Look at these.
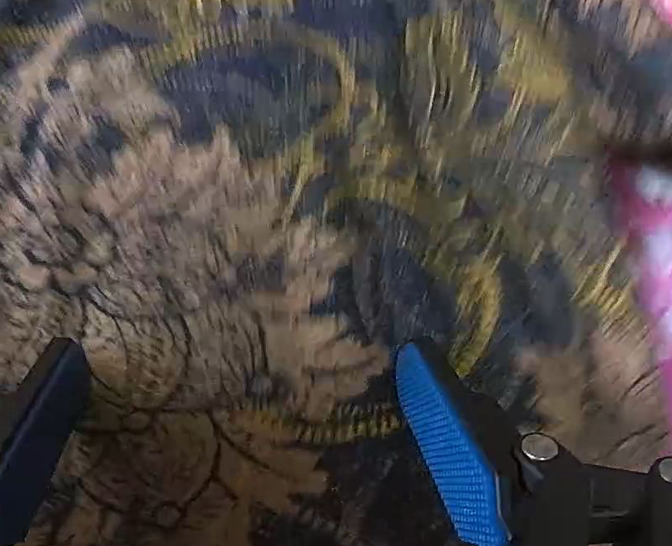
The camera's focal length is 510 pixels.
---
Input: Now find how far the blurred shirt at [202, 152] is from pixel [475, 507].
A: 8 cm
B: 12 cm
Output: B
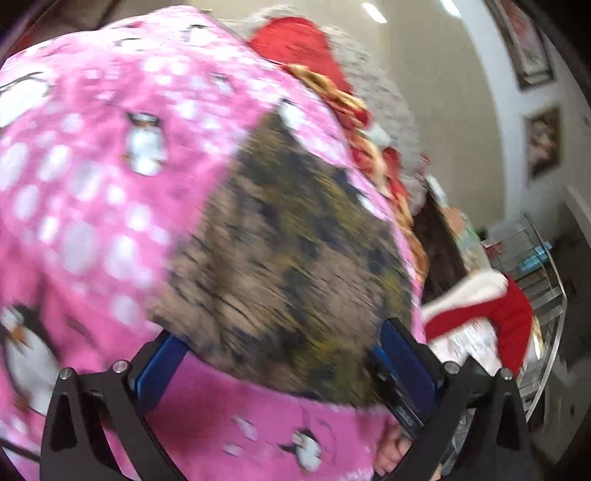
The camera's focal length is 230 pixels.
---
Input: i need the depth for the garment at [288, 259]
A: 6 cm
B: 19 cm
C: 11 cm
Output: B
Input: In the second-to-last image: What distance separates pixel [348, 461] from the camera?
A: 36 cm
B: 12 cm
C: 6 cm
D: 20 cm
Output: B
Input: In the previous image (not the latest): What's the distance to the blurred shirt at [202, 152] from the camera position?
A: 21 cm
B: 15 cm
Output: B
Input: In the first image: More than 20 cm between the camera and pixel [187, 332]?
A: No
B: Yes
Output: A
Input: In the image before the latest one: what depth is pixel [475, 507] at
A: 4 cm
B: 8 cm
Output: B
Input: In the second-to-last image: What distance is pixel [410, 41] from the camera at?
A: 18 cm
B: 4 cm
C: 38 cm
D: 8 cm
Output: A
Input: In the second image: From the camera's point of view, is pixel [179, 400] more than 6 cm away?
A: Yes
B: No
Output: A
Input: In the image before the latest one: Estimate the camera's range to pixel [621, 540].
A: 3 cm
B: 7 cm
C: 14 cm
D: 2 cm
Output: B
